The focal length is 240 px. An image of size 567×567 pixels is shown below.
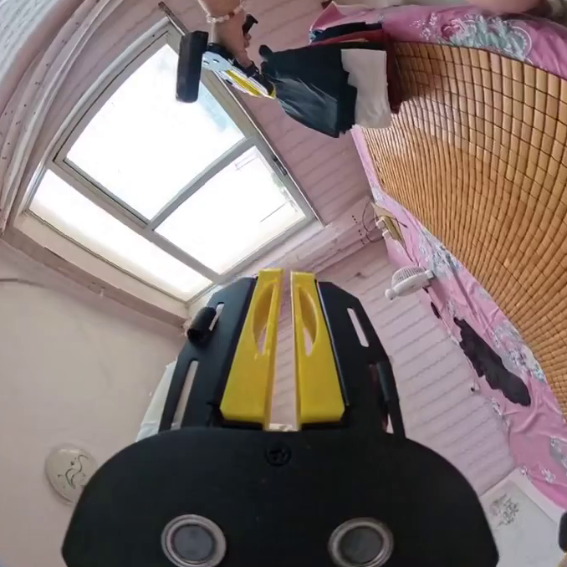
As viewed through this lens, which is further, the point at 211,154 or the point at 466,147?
the point at 211,154

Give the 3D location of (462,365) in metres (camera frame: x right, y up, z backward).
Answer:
(1.845, -0.879, -1.959)

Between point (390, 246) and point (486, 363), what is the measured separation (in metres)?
1.54

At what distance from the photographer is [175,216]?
8.654 ft

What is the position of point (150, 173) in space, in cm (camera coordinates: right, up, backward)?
(-145.1, 116.0, -214.0)

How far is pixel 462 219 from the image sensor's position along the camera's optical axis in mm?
825

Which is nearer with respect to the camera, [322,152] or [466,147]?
[466,147]

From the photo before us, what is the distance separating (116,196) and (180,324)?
204.7cm

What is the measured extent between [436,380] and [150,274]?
3.96 meters

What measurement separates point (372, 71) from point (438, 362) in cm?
259.7

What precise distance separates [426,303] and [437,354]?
0.57 meters

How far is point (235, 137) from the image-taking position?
203.0 centimetres

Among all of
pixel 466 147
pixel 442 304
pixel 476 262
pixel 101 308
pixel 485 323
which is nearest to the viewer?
pixel 466 147

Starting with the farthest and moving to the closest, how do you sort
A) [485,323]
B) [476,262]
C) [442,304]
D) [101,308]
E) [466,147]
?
[101,308]
[442,304]
[485,323]
[476,262]
[466,147]

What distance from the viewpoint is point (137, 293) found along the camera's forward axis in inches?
110.78

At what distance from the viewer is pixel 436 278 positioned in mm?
1607

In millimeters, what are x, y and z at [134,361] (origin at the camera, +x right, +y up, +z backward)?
(-1749, -933, -2384)

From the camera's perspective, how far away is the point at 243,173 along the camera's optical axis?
2355 mm

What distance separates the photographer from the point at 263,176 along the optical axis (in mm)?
2414

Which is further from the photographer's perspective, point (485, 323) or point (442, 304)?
point (442, 304)

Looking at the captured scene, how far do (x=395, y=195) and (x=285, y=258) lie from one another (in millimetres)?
1902

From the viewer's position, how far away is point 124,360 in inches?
88.97

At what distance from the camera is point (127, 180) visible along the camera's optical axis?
6.951 ft
